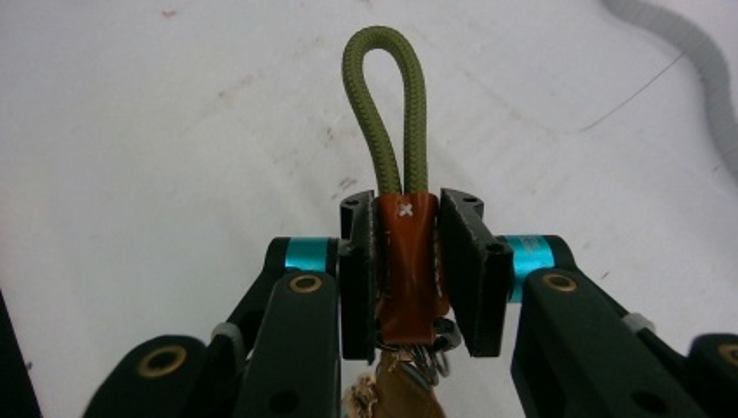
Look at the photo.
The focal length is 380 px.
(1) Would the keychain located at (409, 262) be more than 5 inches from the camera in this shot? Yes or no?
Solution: no
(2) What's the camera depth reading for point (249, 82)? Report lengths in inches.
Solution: 9.0
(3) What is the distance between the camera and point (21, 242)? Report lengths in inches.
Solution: 7.4
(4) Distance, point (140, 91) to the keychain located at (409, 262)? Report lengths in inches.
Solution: 8.6
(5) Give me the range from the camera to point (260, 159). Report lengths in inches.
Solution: 8.0
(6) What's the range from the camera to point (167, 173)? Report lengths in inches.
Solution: 8.0
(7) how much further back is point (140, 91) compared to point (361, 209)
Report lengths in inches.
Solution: 5.3
